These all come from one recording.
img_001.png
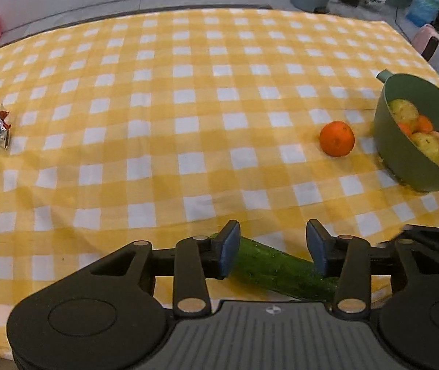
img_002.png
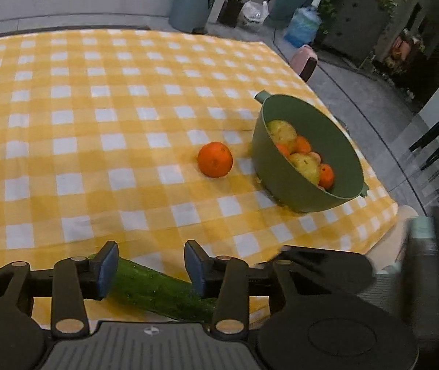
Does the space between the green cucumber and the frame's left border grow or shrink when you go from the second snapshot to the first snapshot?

Grow

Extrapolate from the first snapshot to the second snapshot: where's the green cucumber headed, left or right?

Left

